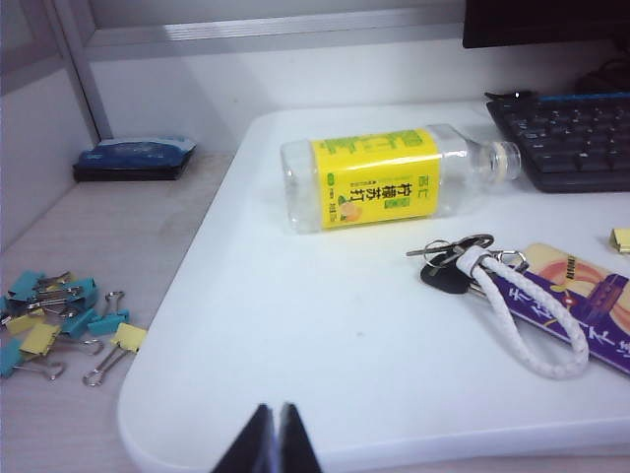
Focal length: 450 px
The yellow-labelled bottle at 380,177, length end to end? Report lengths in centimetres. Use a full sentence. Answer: At full length, the yellow-labelled bottle at 380,177 measures close to 17.5 centimetres.
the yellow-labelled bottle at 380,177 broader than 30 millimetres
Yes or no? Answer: Yes
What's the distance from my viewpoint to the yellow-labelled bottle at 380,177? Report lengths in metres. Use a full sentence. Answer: The yellow-labelled bottle at 380,177 is at a depth of 0.303 metres.
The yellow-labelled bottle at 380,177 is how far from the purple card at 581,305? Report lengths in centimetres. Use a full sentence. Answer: In the real scene, the purple card at 581,305 and the yellow-labelled bottle at 380,177 are separated by 14.1 centimetres, point to point.
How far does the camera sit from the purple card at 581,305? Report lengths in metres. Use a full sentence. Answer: The camera sees the purple card at 581,305 at a depth of 0.238 metres.
